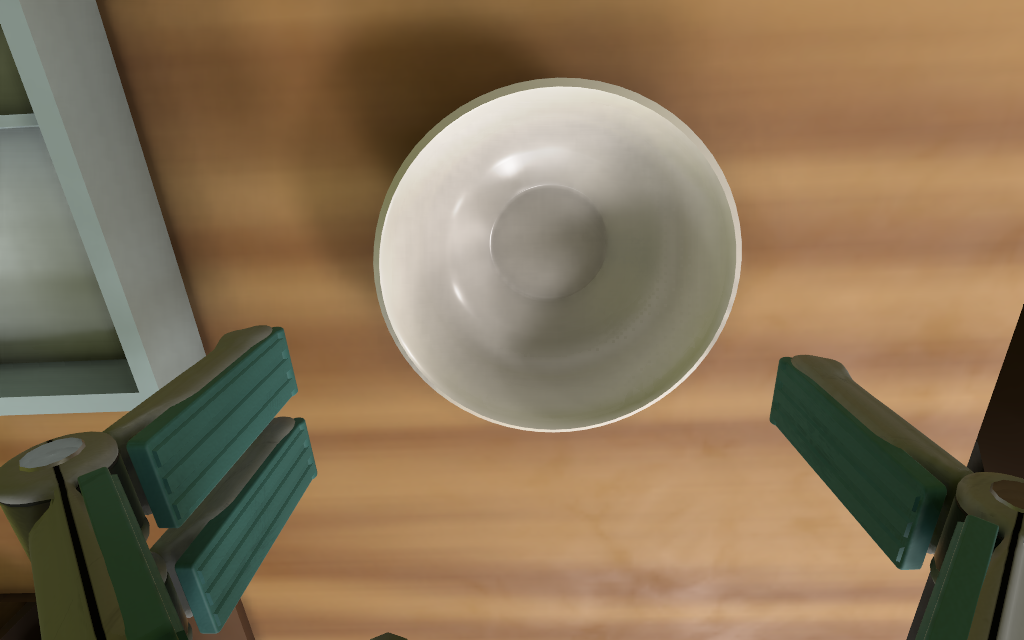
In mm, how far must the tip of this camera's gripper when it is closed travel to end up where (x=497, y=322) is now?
53

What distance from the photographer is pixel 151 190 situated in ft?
0.56

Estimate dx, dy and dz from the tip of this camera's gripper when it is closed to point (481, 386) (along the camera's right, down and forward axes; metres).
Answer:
(-0.015, 0.002, 0.031)

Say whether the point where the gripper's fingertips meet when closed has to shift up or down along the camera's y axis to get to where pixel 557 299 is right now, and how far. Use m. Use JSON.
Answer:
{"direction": "up", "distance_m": 0.027}

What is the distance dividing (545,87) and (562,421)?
0.309 ft

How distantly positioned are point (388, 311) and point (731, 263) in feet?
0.31

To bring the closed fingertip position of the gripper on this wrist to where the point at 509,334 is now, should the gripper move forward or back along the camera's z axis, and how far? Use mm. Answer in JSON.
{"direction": "forward", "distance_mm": 49}

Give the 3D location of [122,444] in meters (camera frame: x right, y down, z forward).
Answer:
(-0.065, 0.021, 0.085)

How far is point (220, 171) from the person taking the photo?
17.5cm

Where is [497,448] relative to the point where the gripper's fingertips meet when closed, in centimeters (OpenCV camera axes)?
(-1.2, 3.5, 8.5)

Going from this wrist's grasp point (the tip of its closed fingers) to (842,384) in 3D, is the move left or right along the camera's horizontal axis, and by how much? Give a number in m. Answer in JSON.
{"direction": "right", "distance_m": 0.066}

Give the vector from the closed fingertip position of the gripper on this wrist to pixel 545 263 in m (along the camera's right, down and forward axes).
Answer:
(0.006, -0.039, 0.046)

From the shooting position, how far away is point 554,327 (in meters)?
0.18

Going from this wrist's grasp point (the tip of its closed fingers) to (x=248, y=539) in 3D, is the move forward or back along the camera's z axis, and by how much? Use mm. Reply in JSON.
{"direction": "back", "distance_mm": 25}

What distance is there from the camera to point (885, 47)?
0.16 m

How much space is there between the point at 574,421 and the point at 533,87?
95 mm

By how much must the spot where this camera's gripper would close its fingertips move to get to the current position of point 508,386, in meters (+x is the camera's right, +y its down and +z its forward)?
(-0.007, 0.002, 0.036)

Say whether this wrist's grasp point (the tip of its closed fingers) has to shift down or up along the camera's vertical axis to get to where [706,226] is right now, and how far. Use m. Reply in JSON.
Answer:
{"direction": "up", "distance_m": 0.045}

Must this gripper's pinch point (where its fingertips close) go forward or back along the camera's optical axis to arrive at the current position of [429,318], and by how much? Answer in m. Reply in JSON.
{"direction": "forward", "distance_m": 0.030}

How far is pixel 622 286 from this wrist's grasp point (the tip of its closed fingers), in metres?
0.06
